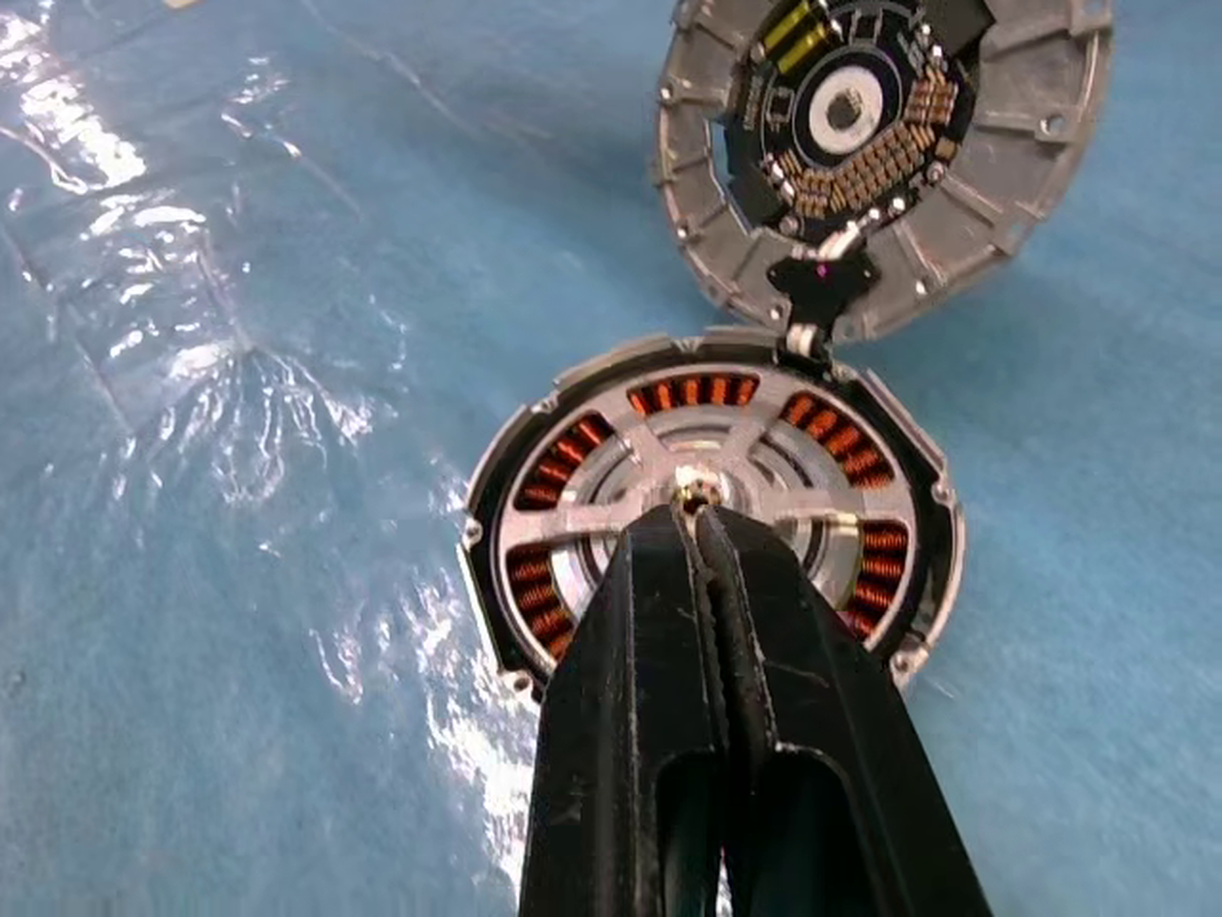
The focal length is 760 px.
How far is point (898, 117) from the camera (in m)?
0.145
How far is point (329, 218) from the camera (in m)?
0.276
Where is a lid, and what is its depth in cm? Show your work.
Location: (863, 153)
Edge pixels: (655, 170), (1075, 170)
Span in pixels = 1075 − 655 = 420 px
True span ≈ 8.0 cm
Distance from the camera = focal length × true span / span in pixels = 760 × 8.0 / 420 = 14.5 cm
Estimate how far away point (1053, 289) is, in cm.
19.3
